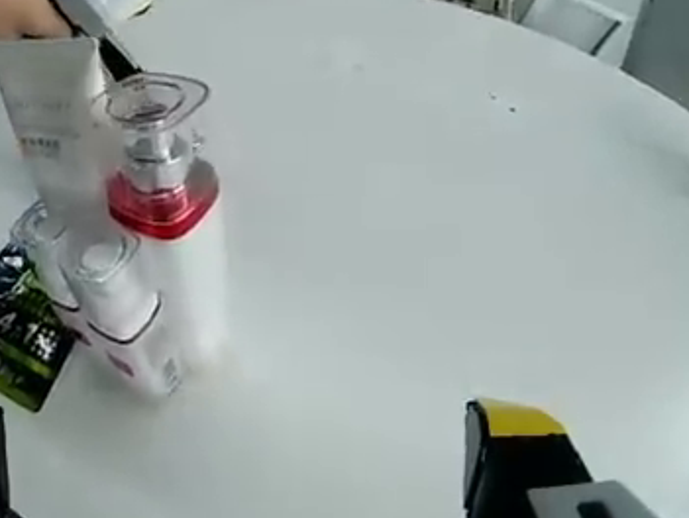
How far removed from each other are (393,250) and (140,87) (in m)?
0.222

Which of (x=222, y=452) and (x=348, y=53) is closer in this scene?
(x=222, y=452)

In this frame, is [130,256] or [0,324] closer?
[130,256]

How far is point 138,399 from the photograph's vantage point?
0.205 m

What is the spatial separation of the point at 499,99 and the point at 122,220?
540 mm

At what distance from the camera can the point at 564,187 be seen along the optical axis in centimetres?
41.5

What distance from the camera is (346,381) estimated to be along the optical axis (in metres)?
0.238

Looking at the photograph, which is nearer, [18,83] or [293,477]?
[18,83]

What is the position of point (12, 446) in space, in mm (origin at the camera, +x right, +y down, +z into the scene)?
(-179, 117, 163)

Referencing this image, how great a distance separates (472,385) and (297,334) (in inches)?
4.64

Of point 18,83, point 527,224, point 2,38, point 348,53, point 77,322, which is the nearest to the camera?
point 18,83

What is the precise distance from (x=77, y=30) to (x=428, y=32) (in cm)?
63.4

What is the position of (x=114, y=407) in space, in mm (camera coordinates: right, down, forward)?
(-124, 88, 198)

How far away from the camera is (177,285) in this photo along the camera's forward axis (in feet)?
0.528

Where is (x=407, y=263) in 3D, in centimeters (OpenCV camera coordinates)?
(4.7, 0.4, 30.6)

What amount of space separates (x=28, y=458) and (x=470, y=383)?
0.268 m

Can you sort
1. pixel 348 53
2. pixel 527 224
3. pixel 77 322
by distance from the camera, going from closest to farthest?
pixel 77 322 < pixel 527 224 < pixel 348 53

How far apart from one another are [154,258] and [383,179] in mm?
256

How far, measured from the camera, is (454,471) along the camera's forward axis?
8.34 inches

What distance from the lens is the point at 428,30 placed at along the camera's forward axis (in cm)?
69.1

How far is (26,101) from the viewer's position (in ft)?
0.377

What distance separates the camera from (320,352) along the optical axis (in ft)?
0.815

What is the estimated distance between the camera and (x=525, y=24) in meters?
0.918
